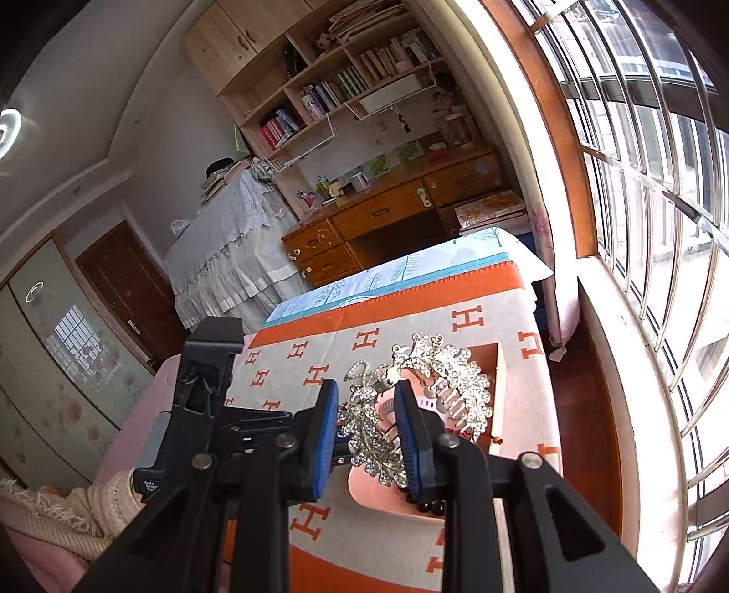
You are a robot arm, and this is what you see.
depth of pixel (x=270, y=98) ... 44.2 in.
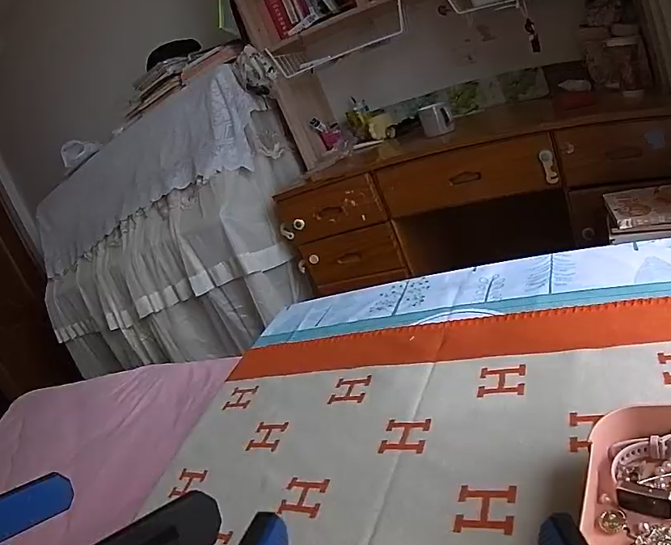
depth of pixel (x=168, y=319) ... 71.4 in.
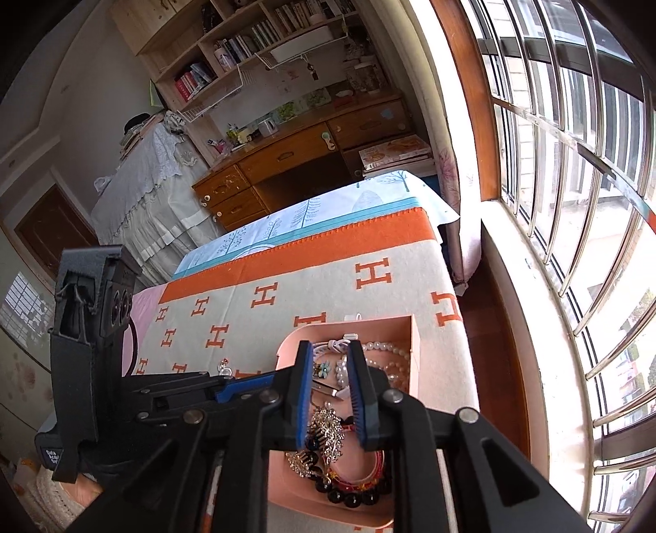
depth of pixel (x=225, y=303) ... 16.5 in.
